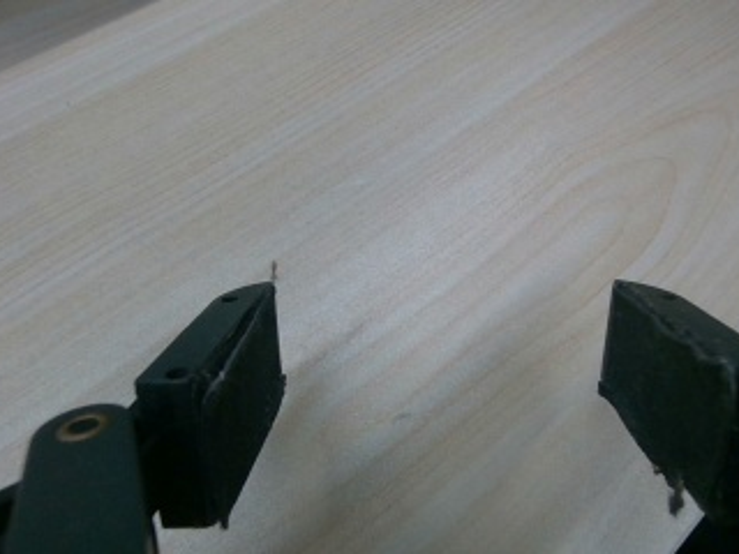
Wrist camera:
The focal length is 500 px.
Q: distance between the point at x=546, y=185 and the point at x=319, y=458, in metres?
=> 0.094 metres
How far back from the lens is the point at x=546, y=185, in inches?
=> 5.5 inches
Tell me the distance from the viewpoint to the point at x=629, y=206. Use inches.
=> 5.4 inches
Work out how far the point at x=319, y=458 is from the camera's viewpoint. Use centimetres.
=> 11.1 centimetres
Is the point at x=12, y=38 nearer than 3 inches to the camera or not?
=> Nope
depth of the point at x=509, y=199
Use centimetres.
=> 13.8 centimetres
